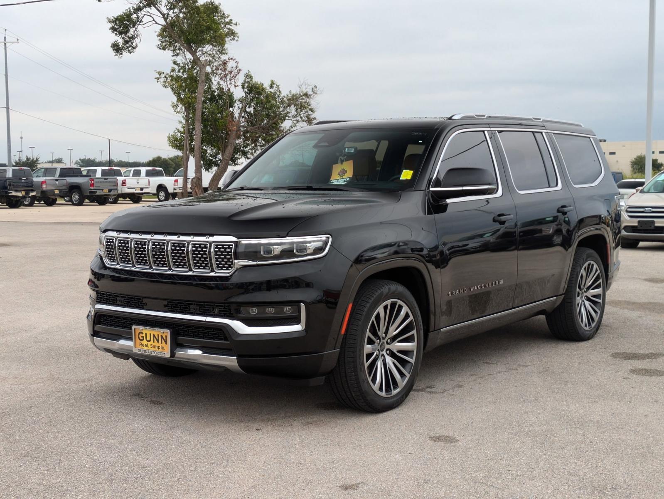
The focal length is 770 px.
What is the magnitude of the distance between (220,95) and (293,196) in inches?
1447

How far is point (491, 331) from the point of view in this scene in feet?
25.4

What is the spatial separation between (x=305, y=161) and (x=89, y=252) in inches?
407

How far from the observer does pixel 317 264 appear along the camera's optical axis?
4.46 metres

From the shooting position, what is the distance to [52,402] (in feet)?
17.4

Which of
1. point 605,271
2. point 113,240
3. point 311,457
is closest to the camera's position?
point 311,457

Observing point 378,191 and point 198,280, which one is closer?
point 198,280

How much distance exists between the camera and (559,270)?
22.0 ft

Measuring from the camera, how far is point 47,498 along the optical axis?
145 inches

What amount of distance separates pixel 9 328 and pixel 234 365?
4338 millimetres

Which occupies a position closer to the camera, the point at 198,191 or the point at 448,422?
the point at 448,422

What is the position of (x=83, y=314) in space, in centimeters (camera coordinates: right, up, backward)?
(-276, -73, -858)

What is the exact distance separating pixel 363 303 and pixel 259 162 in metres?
2.29

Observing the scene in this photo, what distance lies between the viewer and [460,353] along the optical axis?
6.76m

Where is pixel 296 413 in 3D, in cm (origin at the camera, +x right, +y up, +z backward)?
(-23, -107, -504)

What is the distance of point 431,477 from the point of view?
3.92m

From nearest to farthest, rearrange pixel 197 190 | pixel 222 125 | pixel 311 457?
pixel 311 457 → pixel 197 190 → pixel 222 125

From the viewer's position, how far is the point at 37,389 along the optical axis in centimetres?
564

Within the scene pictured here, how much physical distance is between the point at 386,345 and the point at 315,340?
27.6 inches

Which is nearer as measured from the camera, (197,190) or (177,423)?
(177,423)

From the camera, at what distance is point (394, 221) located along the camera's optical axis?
5.03 m

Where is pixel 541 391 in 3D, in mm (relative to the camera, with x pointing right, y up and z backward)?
(1496, -1012, -5508)

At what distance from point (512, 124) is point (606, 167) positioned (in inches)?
69.7
